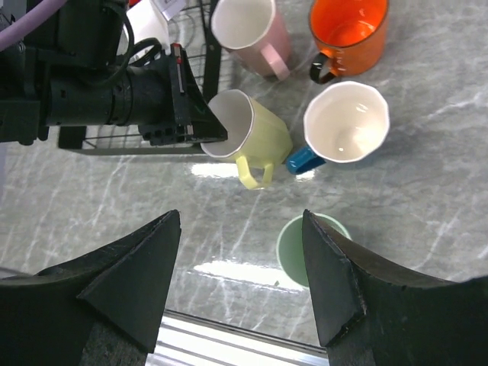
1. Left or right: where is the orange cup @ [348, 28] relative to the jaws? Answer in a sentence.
Aligning the TCP with the orange cup @ [348, 28] requires a shift to the right.
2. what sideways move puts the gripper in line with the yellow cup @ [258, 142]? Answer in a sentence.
Measured sideways from the fingers, the position of the yellow cup @ [258, 142] is 0.5 inches right.
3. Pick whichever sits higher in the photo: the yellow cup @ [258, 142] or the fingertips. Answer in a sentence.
In the photo, the yellow cup @ [258, 142] appears higher than the fingertips.
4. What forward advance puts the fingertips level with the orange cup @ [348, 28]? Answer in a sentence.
Measured along the approach axis, the fingertips are short of the orange cup @ [348, 28] by 13.3 inches.
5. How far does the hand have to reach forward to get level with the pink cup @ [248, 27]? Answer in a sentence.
Along where the gripper points, the separation between its tips and the pink cup @ [248, 27] is 12.2 inches.
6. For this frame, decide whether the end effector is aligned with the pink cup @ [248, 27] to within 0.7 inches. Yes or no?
No.
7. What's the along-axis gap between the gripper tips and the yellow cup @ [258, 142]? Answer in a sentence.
The axial distance from the jaws to the yellow cup @ [258, 142] is 6.8 inches.
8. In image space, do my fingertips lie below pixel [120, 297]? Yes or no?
No.
